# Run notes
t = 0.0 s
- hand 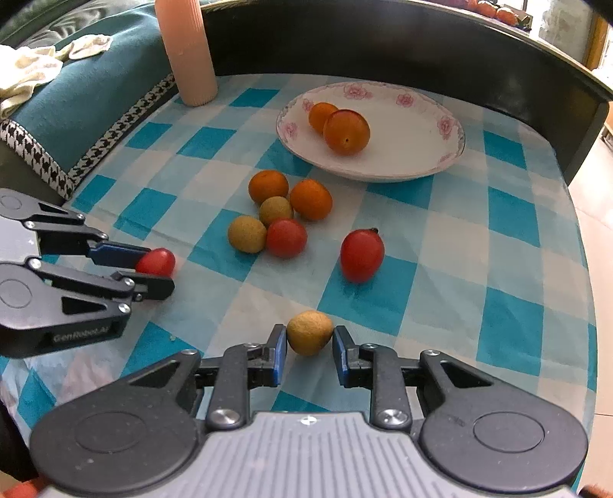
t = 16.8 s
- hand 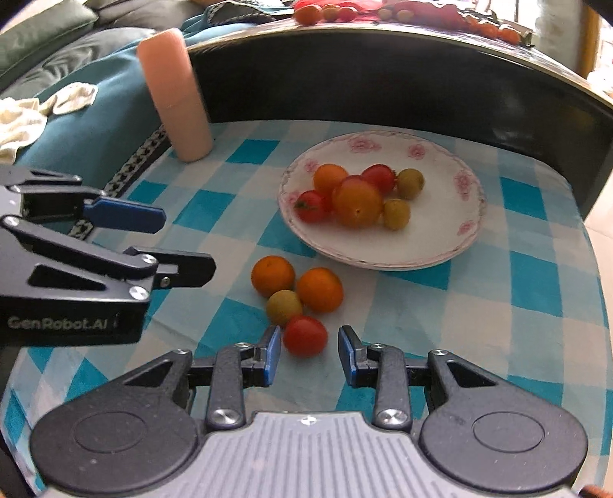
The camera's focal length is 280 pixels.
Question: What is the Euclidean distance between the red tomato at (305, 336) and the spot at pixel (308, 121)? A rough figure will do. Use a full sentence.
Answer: The red tomato at (305, 336) and the spot at pixel (308, 121) sit about 0.31 m from each other.

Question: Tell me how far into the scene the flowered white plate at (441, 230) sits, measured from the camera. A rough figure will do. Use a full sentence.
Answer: The distance from the camera to the flowered white plate at (441, 230) is 0.22 m.

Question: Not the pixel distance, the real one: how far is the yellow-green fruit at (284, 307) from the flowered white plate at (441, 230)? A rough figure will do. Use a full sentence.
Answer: The real-world distance between the yellow-green fruit at (284, 307) and the flowered white plate at (441, 230) is approximately 0.14 m.

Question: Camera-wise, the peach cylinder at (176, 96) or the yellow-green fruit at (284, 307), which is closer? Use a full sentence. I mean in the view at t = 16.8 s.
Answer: Weighing the peach cylinder at (176, 96) against the yellow-green fruit at (284, 307) for camera distance, the nearer is the yellow-green fruit.

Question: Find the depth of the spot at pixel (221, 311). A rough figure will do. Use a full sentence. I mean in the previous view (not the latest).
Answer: The estimated depth of the spot at pixel (221, 311) from the camera is 0.19 m.

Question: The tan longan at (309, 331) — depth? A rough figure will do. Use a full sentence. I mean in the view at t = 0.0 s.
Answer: The tan longan at (309, 331) has a depth from the camera of 0.14 m.

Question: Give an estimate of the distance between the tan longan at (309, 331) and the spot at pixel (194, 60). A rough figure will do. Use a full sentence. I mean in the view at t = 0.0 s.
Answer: The tan longan at (309, 331) and the spot at pixel (194, 60) are 0.38 m apart.

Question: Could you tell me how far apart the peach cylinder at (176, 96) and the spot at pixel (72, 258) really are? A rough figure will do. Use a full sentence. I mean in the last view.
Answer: The peach cylinder at (176, 96) and the spot at pixel (72, 258) are 0.29 m apart.

